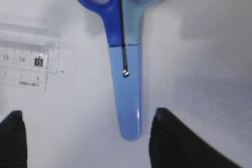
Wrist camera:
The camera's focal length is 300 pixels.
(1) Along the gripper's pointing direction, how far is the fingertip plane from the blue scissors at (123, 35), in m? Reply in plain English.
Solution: Approximately 0.066 m.
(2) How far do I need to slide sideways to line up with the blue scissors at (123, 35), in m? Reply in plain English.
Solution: From here, 0.023 m right.
